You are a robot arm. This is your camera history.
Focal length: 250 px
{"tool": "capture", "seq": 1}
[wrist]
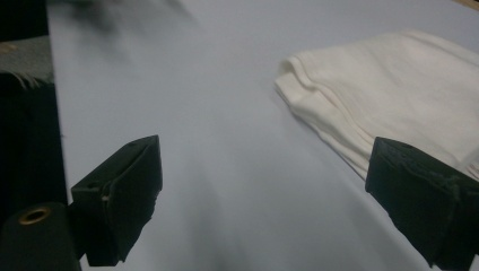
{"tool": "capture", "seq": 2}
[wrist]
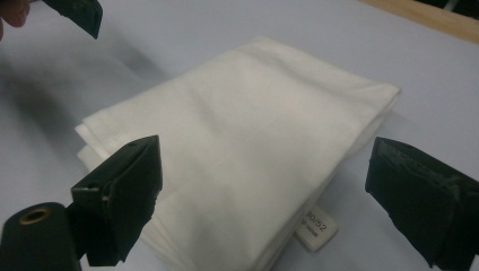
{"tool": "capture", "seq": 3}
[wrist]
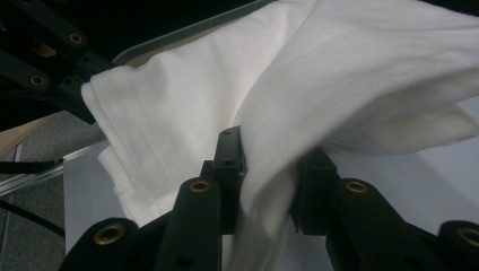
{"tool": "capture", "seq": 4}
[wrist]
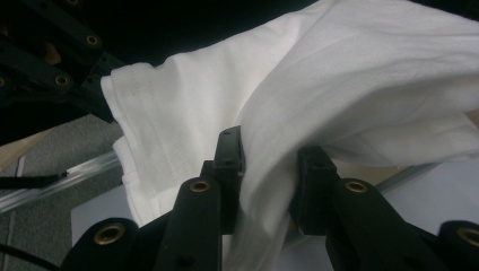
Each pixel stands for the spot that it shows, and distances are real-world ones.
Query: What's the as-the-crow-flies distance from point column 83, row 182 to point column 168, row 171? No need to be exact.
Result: Approximately 50 inches.
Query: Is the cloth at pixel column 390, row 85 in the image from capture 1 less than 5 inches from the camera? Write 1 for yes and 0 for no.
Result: 0
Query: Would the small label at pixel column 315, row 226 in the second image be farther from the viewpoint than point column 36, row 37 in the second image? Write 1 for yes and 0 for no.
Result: 0
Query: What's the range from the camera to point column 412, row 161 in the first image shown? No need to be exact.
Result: The depth is 3 inches.
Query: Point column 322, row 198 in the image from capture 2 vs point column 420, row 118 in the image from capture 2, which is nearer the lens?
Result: The closer one is point column 322, row 198 in the image from capture 2.
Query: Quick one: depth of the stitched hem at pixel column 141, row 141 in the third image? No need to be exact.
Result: The depth is 4 inches.
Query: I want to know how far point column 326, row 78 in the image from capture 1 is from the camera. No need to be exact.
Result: About 7 inches from the camera.
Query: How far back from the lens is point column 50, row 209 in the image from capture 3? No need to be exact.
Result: It's about 41 inches away.
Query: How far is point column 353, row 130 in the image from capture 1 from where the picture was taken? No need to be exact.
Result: Looks like 6 inches.
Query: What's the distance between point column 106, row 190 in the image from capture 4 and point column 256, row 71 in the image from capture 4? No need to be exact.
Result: Roughly 47 inches in a straight line.
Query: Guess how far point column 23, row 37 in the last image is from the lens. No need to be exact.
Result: About 5 inches.
